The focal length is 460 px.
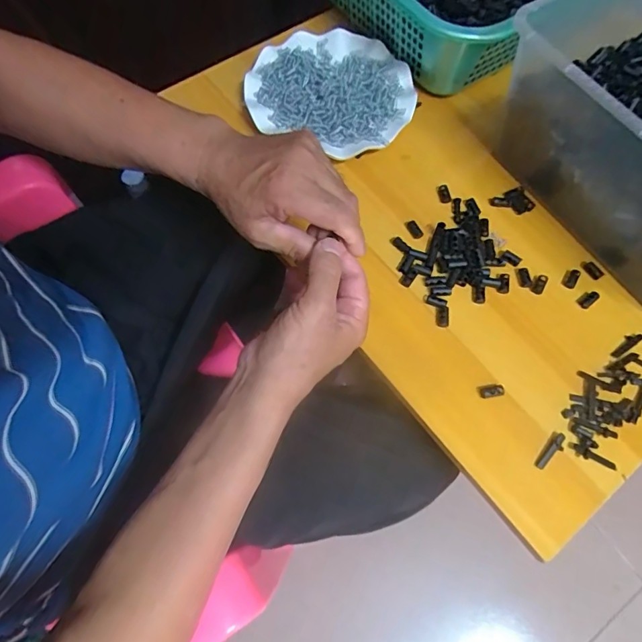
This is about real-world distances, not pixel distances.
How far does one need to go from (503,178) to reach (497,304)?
14.8 cm

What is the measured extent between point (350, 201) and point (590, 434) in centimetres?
27.8

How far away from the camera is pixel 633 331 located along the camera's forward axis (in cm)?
42.6

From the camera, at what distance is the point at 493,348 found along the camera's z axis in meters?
0.417

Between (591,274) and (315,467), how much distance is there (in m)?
0.325

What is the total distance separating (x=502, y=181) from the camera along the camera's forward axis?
0.487 meters

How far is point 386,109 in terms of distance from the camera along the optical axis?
500 mm

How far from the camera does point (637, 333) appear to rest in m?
0.426

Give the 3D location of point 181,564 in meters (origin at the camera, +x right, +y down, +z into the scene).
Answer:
(-0.086, 0.151, 0.287)

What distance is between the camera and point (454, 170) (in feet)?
1.607

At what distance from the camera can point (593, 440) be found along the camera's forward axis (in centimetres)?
38.5

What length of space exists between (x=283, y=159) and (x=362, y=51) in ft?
1.022

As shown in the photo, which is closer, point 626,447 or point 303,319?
point 303,319

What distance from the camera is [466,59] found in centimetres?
45.2

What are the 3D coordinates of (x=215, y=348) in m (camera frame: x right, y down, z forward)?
(-0.130, 0.034, 0.569)

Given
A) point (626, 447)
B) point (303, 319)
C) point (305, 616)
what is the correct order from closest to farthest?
point (303, 319) → point (626, 447) → point (305, 616)

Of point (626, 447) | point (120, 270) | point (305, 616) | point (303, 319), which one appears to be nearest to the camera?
point (303, 319)

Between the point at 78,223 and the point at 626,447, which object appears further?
the point at 78,223

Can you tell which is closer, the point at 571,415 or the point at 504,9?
the point at 571,415

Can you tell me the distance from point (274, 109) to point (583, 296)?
1.198 feet

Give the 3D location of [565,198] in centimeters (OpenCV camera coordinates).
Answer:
(23.9, -12.0, 45.4)

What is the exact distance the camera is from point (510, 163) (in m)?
0.499

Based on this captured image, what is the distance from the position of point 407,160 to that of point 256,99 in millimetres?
176
